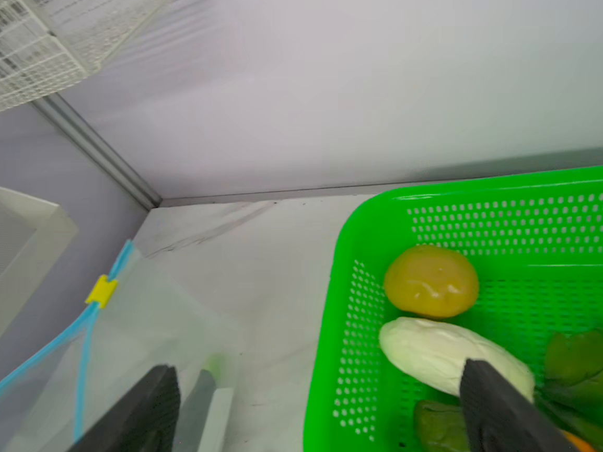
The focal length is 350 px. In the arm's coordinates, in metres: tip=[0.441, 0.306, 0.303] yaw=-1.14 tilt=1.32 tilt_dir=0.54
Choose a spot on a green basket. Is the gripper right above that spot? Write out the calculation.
Green basket: at (525, 179)
Where the gripper would land: below the picture
Gap right in the picture ≈ 0.131 m
Gap up in the picture ≈ 0.195 m
Picture right, in the arm's axes = (cos(yaw), sin(yaw)) = (cos(-1.14), sin(-1.14)) = (0.418, -0.909)
Picture up, in the arm's axes = (-sin(yaw), cos(yaw)) = (0.909, 0.418)
Move = gap right × picture right + gap up × picture up = 0.131 × (0.418, -0.909) + 0.195 × (0.909, 0.418) = (0.232, -0.038) m
Goal = tip + move = (0.441, 0.306) + (0.232, -0.038) = (0.673, 0.268) m
Distance to move = √(0.232² + (-0.038)²) = 0.235 m
Lined up (within 0.02 m)? 0.235 ≥ 0.02, so no
